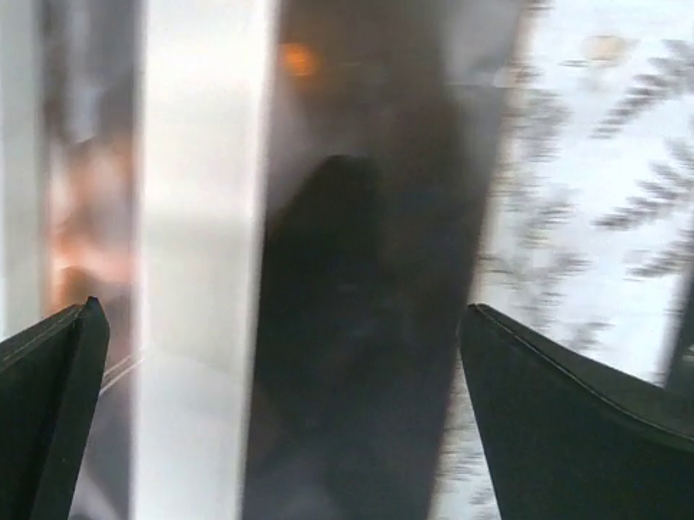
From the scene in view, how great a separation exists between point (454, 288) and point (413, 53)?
0.082 m

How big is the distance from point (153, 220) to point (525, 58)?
0.483ft

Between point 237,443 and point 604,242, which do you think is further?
point 237,443

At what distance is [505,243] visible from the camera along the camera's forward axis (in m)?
0.218

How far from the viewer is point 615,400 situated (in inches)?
3.53

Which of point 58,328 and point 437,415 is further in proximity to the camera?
point 437,415

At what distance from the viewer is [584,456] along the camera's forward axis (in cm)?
9.1

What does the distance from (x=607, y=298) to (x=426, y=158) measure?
0.252 ft

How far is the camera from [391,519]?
25.3cm

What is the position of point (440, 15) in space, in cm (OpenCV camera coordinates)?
(3.0, -8.0, 20.2)

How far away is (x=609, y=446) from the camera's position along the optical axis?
8.3 centimetres

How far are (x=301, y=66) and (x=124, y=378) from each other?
151 millimetres

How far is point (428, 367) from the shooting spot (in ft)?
0.766

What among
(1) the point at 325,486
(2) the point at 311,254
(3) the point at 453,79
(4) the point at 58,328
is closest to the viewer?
(4) the point at 58,328

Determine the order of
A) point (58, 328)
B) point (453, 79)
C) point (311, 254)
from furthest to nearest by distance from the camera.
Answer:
point (311, 254)
point (453, 79)
point (58, 328)

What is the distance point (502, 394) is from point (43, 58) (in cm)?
21.3

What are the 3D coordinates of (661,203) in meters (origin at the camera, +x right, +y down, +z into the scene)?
(0.100, -0.018, 0.206)

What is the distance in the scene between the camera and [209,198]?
0.760ft

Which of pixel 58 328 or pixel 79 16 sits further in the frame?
pixel 79 16

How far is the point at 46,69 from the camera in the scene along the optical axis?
232 mm

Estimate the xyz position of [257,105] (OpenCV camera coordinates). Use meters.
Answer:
(-0.032, -0.056, 0.219)

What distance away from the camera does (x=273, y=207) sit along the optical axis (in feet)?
0.748
